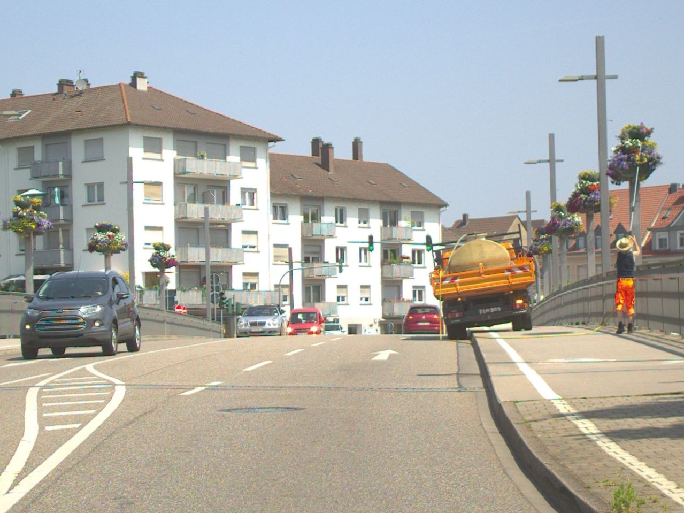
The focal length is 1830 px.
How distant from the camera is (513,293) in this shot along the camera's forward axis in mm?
44342

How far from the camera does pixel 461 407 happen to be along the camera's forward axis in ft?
58.2

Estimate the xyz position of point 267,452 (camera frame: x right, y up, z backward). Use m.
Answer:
(-0.55, -1.45, -13.58)

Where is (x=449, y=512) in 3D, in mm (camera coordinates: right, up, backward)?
(620, -1466, -10601)

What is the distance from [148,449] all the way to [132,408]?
399 centimetres

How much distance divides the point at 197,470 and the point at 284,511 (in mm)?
2095

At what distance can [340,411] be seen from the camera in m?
17.2

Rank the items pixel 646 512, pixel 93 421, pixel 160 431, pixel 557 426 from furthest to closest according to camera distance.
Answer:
1. pixel 93 421
2. pixel 160 431
3. pixel 557 426
4. pixel 646 512

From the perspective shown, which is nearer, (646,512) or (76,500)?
(646,512)

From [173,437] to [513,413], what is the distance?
12.1ft

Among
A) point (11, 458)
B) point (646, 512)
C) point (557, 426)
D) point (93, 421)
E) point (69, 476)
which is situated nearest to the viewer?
point (646, 512)

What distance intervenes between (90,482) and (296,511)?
1816mm

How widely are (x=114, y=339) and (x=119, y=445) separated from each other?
2077 cm

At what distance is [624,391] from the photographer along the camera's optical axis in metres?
17.3

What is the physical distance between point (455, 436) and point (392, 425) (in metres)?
1.13

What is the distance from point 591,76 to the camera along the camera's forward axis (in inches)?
1761

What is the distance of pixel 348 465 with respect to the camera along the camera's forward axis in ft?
41.8

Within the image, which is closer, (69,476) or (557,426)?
(69,476)

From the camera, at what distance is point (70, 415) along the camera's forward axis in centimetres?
1679

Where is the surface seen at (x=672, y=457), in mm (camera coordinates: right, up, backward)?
(2137, -1294, -11933)

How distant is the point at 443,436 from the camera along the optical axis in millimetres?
14779

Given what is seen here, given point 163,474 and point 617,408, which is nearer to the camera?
point 163,474

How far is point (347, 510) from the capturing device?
10547 millimetres
